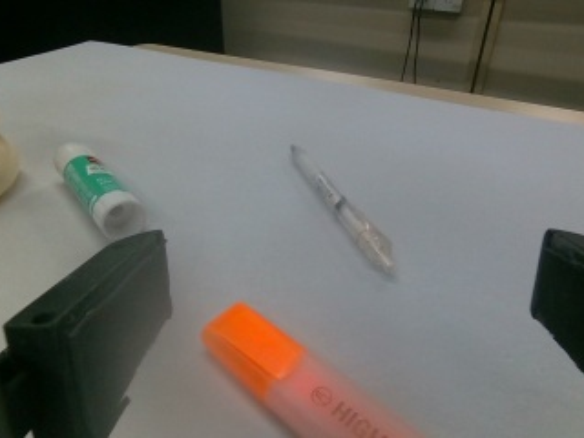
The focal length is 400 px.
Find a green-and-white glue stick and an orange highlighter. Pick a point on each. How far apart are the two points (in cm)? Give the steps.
Green-and-white glue stick: pixel (99, 188), depth ≈ 22.4 cm
Orange highlighter: pixel (294, 375), depth ≈ 14.1 cm
Gap across the image ≈ 13.6 cm
Depth gap = 22.4 − 14.1 = 8.3 cm
Straight-line distance = √(gap across the image² + depth gap²) = √(13.6² + 8.3²) = 15.9 cm
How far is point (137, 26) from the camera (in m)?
1.123
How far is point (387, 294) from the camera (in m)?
0.193
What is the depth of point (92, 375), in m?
0.063
